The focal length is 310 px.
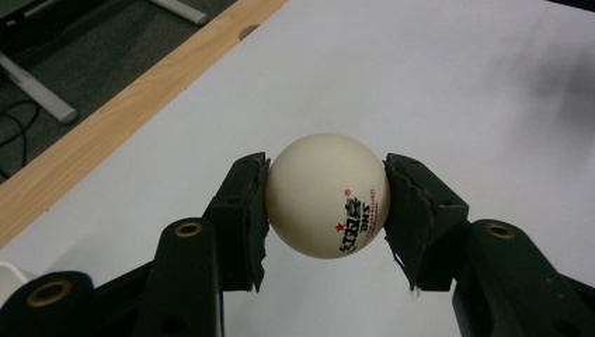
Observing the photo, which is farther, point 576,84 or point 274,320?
point 576,84

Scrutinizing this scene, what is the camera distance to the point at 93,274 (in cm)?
27.2

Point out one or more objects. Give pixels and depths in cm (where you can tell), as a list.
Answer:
- ball (327, 194)
- desk (435, 77): 37.2 cm

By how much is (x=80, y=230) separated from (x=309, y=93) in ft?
0.93

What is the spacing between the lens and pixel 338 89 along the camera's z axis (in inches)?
14.60

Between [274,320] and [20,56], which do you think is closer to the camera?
[274,320]

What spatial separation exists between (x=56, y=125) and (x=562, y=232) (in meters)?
1.57

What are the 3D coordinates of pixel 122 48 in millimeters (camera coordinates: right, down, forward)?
(-840, -579, 1452)

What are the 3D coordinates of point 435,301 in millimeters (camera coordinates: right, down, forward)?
(112, 107, 245)

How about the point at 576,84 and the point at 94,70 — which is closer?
the point at 576,84

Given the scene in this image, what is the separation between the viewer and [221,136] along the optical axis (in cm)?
34.3

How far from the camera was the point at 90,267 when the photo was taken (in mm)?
275

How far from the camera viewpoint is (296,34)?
0.43m

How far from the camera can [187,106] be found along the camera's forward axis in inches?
14.63

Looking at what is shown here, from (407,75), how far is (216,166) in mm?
256

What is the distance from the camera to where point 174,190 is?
31.2 cm

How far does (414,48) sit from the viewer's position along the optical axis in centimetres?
40.1

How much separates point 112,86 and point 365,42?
1294mm
